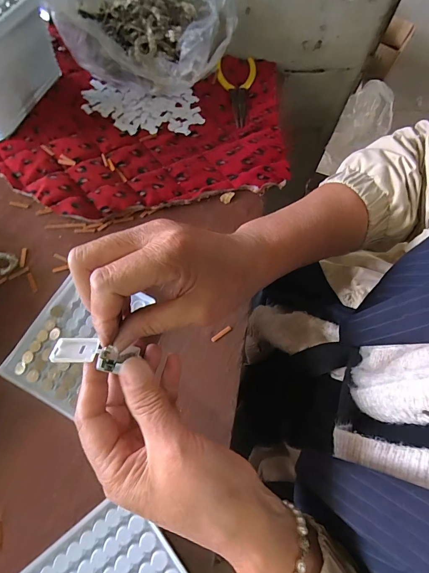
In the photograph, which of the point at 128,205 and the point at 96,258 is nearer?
the point at 96,258

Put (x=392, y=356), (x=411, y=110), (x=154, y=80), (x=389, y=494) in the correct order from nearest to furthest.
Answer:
(x=389, y=494) < (x=392, y=356) < (x=154, y=80) < (x=411, y=110)

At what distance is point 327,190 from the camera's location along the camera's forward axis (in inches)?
11.56

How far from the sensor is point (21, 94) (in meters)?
0.375

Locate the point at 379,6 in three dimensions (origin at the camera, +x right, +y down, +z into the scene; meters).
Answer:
(0.189, -0.319, 0.365)

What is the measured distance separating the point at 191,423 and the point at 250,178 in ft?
0.886

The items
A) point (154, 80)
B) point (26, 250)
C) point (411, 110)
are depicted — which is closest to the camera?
point (26, 250)

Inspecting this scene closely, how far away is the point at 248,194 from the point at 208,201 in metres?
0.048

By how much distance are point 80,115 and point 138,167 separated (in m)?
0.105

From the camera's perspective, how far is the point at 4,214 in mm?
366

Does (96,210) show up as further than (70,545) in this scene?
Yes

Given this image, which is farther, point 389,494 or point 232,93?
point 232,93

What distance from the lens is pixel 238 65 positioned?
1.409 feet

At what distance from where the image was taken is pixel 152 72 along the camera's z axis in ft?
1.268

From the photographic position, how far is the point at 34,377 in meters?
0.302

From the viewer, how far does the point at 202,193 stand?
37.0 centimetres

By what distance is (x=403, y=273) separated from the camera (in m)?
0.241

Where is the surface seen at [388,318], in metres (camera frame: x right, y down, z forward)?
(0.119, 0.022, 0.215)

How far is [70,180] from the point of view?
0.367 meters

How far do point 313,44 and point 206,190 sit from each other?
0.811 feet

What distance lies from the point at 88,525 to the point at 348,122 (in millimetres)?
1068

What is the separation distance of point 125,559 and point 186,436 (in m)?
0.149

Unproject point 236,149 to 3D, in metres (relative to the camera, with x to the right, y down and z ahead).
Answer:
(0.027, -0.164, 0.387)
